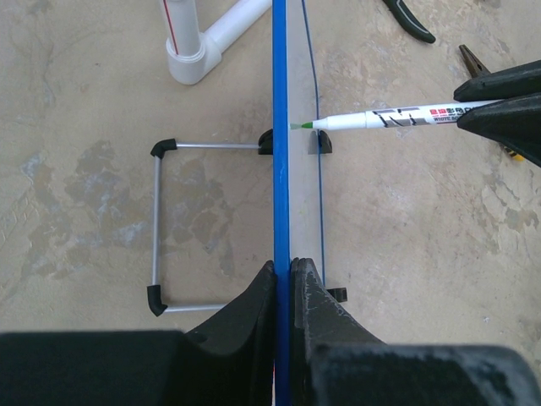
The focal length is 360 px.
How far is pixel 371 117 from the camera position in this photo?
0.621 ft

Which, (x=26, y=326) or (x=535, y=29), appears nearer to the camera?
(x=26, y=326)

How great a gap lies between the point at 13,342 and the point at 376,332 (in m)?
0.350

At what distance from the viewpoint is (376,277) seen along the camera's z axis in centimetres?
35.5

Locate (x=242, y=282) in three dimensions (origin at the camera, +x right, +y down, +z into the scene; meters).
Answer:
(-0.025, 0.072, 0.337)

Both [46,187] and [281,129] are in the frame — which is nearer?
[281,129]

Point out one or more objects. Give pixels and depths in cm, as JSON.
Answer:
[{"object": "white marker", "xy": [395, 117], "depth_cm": 18.6}]

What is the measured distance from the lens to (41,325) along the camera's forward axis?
309 mm

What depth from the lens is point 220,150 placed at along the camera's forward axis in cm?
36.3

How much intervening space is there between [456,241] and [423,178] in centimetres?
7.8

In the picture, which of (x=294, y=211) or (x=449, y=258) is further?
(x=449, y=258)

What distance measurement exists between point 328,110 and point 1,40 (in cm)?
31.3

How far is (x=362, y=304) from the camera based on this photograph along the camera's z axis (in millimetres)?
347

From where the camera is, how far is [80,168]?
1.122ft

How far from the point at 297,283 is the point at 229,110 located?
0.936 feet

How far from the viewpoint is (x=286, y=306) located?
4.71 inches

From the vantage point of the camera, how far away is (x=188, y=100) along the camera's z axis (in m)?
0.371

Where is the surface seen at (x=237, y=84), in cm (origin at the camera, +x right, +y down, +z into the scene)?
(-3.4, -12.3, 38.2)
